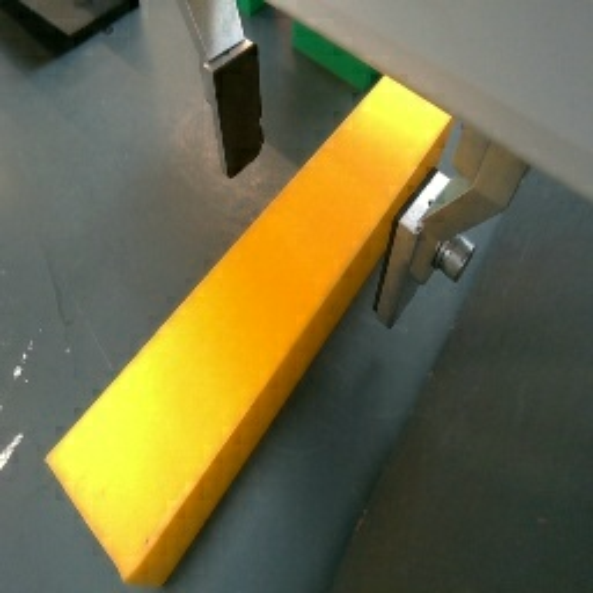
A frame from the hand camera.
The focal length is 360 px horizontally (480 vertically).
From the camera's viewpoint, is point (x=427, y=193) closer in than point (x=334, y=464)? Yes
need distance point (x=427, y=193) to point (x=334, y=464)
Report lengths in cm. 8
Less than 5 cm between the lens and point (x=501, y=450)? No
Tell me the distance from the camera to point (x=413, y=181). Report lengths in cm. 16
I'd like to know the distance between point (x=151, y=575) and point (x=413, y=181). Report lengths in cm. 15
